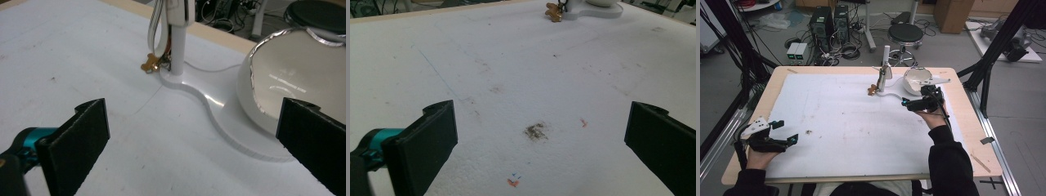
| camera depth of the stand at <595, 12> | 458 mm. |
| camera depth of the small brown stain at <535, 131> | 178 mm. |
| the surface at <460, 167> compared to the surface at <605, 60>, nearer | The surface at <460, 167>. |
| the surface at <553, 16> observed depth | 402 mm. |
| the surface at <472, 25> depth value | 340 mm. |
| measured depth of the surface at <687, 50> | 373 mm. |
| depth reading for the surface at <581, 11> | 444 mm. |
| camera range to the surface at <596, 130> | 187 mm. |
